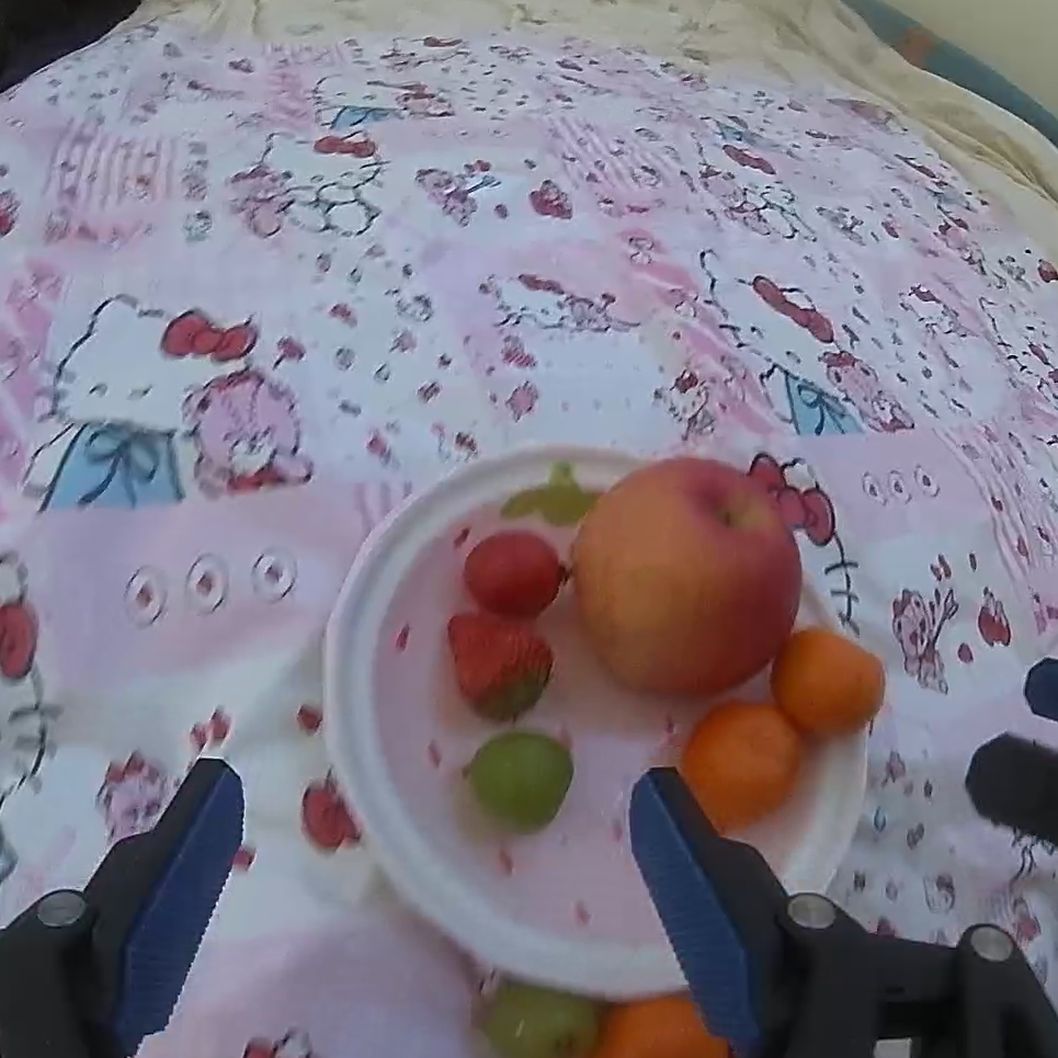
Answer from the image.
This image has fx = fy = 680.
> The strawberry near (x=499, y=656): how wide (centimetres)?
I'd put it at 3.2 centimetres.
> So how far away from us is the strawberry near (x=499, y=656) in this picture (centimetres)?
20.9 centimetres, roughly.
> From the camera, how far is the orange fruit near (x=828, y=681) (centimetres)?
About 19.6 centimetres from the camera.
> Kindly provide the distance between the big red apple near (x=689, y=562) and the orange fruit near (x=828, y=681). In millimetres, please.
Around 68 millimetres.
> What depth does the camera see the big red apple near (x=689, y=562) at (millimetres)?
Looks like 188 millimetres.
